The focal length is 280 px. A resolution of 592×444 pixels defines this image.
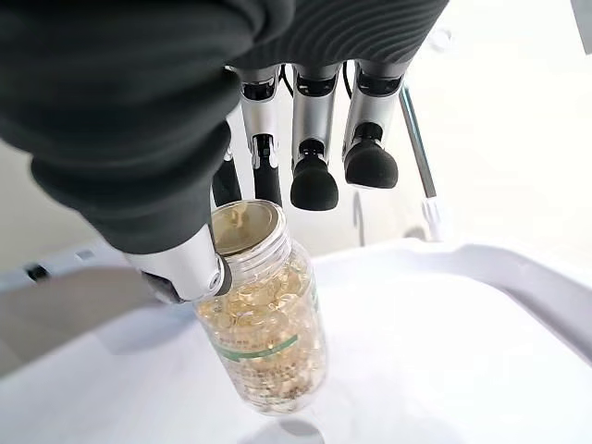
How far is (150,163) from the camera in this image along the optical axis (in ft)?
0.131

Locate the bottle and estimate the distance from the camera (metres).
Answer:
[265,334], 0.107 metres

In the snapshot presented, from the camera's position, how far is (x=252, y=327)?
0.348ft

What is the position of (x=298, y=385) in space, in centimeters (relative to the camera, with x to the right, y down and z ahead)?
(0.4, 6.9, 12.4)

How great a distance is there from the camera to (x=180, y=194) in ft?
0.146

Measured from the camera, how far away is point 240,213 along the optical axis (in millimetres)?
116

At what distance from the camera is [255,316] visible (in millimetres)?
105

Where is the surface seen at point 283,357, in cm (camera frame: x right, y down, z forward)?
(-0.3, 5.2, 11.4)

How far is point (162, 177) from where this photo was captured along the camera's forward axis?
42 millimetres

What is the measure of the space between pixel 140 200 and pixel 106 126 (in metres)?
0.011

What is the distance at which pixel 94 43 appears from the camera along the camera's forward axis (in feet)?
0.100

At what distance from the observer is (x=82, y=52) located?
0.100ft
